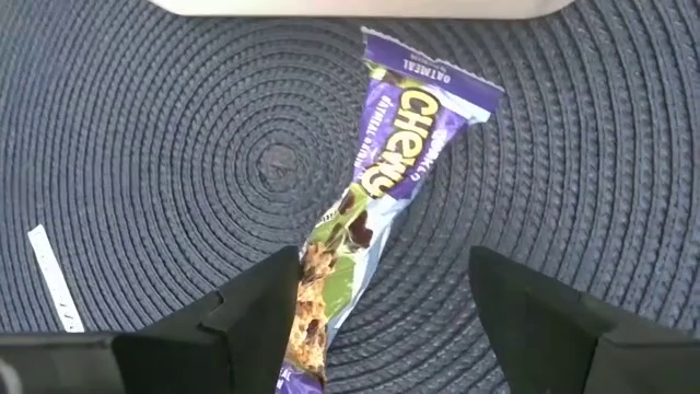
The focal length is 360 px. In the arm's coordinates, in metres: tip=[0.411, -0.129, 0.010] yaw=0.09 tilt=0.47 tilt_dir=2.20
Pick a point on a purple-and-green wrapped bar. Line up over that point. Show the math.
Purple-and-green wrapped bar: at (376, 187)
Where the gripper would land: (395, 252)
Gap right in the image ~ -0.002 m
Gap up in the image ~ 0.022 m
Image right, in the arm's axes = (cos(yaw), sin(yaw)) = (cos(0.09), sin(0.09)) = (0.996, 0.090)
Image up, in the arm's axes = (-sin(yaw), cos(yaw)) = (-0.090, 0.996)
Move = gap right * image right + gap up * image up = -0.002 * (0.996, 0.090) + 0.022 * (-0.090, 0.996) = (-0.004, 0.022) m
Goal = tip + move = (0.411, -0.129) + (-0.004, 0.022) = (0.407, -0.107) m
Distance to move = sqrt((-0.004)**2 + 0.022**2) = 0.022 m
Lined up before the move (within 0.02 m)? 0.022 >= 0.02, so no
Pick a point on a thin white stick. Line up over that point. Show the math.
Thin white stick: at (55, 278)
Where the gripper would land: (395, 252)
Gap right in the image ~ -0.162 m
Gap up in the image ~ -0.016 m
Image right, in the arm's axes = (cos(yaw), sin(yaw)) = (cos(0.09), sin(0.09)) = (0.996, 0.090)
Image up, in the arm's axes = (-sin(yaw), cos(yaw)) = (-0.090, 0.996)
Move = gap right * image right + gap up * image up = -0.162 * (0.996, 0.090) + (-0.016) * (-0.090, 0.996) = (-0.160, -0.031) m
Goal = tip + move = (0.411, -0.129) + (-0.160, -0.031) = (0.251, -0.160) m
Distance to move = sqrt((-0.160)**2 + (-0.031)**2) = 0.163 m
Lined up before the move (within 0.02 m)? 0.163 >= 0.02, so no
